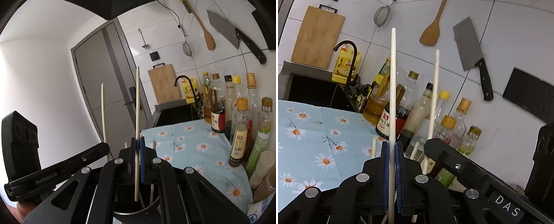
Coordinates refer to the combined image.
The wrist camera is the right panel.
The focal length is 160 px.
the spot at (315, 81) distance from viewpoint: 33 inches
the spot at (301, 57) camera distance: 30 inches
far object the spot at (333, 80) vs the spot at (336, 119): the spot at (333, 80)
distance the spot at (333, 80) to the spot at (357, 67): 8 inches
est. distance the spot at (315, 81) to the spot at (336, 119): 19 inches
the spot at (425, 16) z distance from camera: 26 inches
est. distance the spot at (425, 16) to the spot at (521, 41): 18 inches
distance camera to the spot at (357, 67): 41 inches
